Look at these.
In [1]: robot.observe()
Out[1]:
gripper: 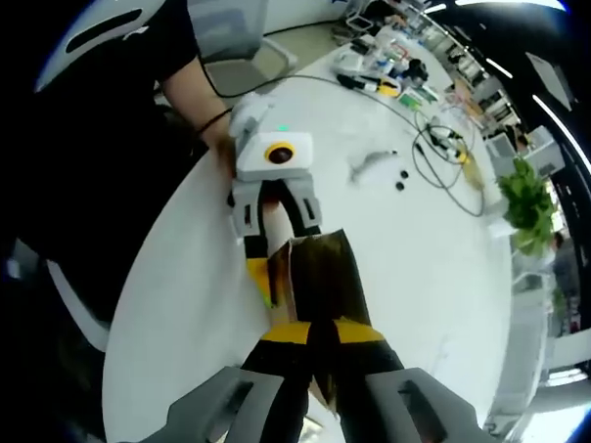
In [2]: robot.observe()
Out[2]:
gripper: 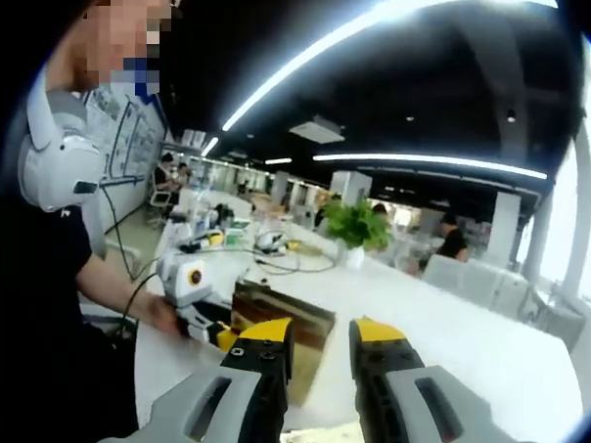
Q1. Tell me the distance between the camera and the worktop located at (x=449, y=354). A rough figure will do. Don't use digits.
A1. three hundred twenty-six millimetres

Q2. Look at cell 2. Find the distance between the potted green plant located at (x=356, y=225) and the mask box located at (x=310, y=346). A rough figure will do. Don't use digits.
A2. seven hundred seventy millimetres

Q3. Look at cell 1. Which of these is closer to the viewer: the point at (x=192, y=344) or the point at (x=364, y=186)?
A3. the point at (x=192, y=344)

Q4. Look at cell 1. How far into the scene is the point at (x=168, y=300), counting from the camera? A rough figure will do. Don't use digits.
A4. two hundred seventeen millimetres

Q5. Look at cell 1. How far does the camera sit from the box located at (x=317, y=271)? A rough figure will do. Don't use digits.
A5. one hundred twenty-three millimetres

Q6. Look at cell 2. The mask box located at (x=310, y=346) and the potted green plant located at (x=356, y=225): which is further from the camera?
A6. the potted green plant

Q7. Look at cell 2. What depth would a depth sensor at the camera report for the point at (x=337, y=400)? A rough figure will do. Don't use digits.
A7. two hundred twenty-three millimetres

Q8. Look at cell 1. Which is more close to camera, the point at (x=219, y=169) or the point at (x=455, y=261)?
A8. the point at (x=219, y=169)

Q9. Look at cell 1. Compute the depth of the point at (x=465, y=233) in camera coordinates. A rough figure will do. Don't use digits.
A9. four hundred sixty-seven millimetres

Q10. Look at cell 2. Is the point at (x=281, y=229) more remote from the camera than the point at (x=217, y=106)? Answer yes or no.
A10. no

